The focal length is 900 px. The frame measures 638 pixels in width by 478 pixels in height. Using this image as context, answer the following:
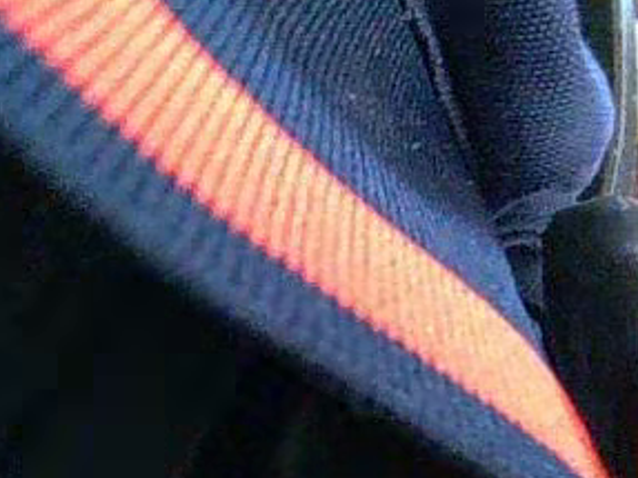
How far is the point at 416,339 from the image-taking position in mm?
56

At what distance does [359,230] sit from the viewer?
60 millimetres

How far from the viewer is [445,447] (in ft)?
0.17

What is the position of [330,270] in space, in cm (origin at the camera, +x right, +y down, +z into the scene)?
(0.1, 0.2, 5.6)

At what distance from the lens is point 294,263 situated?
0.05 m

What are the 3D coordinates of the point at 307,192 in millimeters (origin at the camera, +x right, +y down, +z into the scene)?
(-1, -3, 59)

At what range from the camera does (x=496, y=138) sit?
4.07 inches

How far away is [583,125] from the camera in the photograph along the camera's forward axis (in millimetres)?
107

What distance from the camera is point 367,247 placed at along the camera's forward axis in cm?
5.9

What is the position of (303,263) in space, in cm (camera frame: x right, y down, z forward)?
(-0.1, 0.2, 5.5)

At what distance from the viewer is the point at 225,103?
0.06 metres

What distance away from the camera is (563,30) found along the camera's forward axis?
3.81 inches
